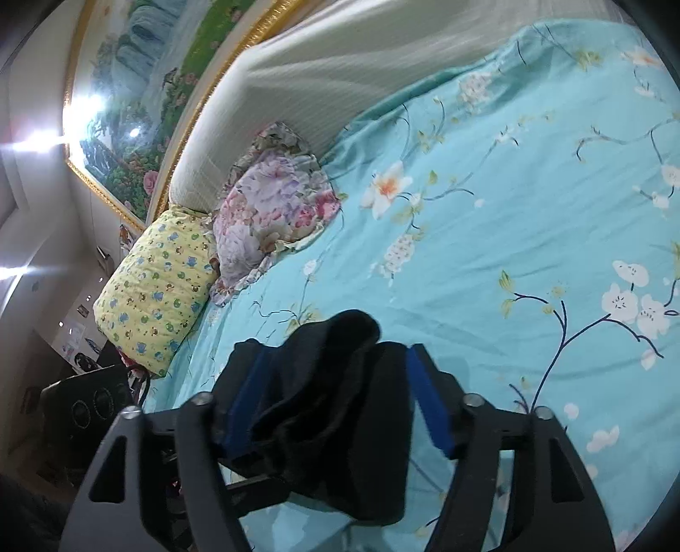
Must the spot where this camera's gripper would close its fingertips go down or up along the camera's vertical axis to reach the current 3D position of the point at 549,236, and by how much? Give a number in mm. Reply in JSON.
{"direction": "up", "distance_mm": 70}

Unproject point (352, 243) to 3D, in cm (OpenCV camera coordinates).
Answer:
(2.0, -5.6, 38.3)

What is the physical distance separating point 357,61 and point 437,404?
1.770ft

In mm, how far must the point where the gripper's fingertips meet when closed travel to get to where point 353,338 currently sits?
38

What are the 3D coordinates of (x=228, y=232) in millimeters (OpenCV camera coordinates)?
(-289, -128, 636)

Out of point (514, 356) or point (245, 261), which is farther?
point (245, 261)

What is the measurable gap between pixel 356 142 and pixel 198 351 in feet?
2.084

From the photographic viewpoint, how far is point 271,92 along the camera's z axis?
0.429 metres

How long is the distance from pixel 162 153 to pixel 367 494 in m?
1.289

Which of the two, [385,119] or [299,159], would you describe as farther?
[299,159]

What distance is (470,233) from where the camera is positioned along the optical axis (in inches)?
8.45

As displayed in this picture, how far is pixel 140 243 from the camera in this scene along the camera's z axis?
73.1cm

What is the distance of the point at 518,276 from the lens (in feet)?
0.505

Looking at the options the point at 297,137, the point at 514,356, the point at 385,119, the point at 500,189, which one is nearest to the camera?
the point at 514,356

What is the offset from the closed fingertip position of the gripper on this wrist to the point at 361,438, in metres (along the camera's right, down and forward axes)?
(0.012, 0.054, 0.001)

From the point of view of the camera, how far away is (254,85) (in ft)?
1.367

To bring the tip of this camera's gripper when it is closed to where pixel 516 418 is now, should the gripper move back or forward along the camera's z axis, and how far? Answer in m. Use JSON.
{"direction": "back", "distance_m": 0.065}

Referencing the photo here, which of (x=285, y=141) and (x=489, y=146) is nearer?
(x=489, y=146)

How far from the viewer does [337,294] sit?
335 mm

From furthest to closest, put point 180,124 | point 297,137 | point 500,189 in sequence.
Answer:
point 180,124
point 297,137
point 500,189

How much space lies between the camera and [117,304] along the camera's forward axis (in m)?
0.603

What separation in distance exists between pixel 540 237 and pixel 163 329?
0.838 metres

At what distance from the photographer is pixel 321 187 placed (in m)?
0.516

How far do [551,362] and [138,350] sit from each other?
2.803 feet

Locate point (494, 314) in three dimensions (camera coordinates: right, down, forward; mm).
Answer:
(107, 23, 156)

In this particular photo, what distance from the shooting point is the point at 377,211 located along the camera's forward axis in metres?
0.384

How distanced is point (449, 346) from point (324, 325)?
0.296 ft
